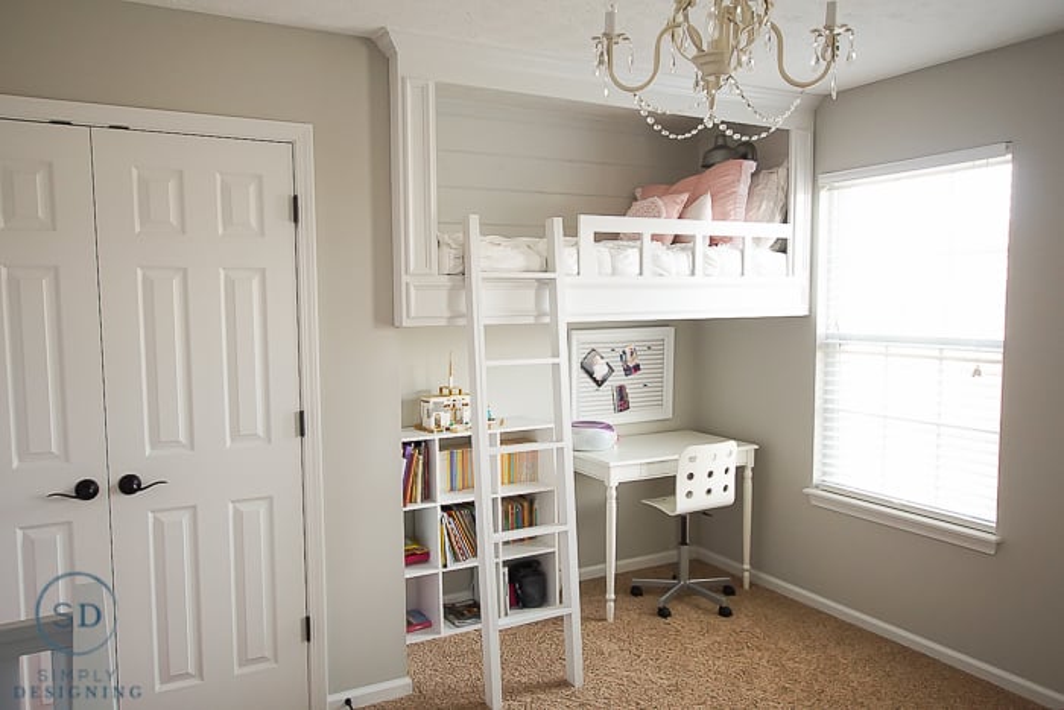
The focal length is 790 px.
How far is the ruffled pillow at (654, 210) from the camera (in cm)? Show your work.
Opposite edges: (619, 238), (687, 194)
Physical size: about 39.2 cm
Size in pixels = sqrt((687 - 619)^2 + (238 - 194)^2) = 81 px
Depth = focal length * physical size / size in pixels = 790 * 39.2 / 81 = 382.3 cm
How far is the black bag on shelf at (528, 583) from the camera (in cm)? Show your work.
Opposite edges: (528, 559), (528, 608)
Physical size: about 24.4 cm
Size in pixels = 608 - 559 = 49 px
Depth = focal length * physical size / size in pixels = 790 * 24.4 / 49 = 393.4 cm
